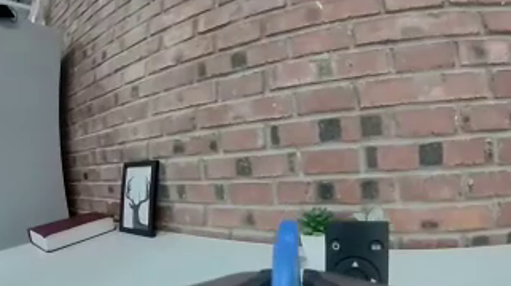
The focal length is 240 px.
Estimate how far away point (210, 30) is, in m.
0.529
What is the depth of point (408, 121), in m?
0.399
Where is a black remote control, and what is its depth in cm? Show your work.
Pixel: (358, 253)
Edge pixels: (325, 251), (389, 251)
Size in pixels = 389 − 325 = 64 px
Actual size ≈ 4.1 cm
Depth = focal length × actual size / size in pixels = 240 × 4.1 / 64 = 15.4 cm
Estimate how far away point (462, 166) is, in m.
0.371
